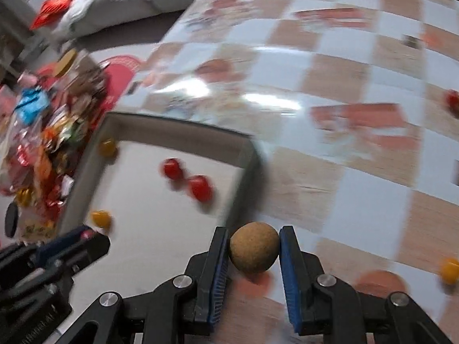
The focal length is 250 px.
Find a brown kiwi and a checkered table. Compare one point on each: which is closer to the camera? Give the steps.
Brown kiwi: pixel (253, 247), depth ≈ 10.6 cm
Checkered table: pixel (339, 67), depth ≈ 24.1 cm
Depths: 10.6 < 24.1
Closer to the camera: brown kiwi
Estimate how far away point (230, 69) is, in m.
0.281
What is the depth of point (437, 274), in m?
0.149
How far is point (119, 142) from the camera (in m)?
0.288
